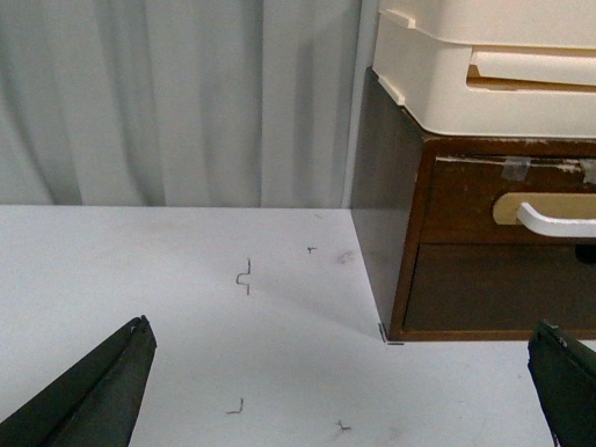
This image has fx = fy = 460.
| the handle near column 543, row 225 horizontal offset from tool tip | right: 189 mm |
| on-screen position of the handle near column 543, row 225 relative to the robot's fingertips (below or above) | above |
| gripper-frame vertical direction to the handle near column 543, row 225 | down |
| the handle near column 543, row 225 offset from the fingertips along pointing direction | 233 mm |
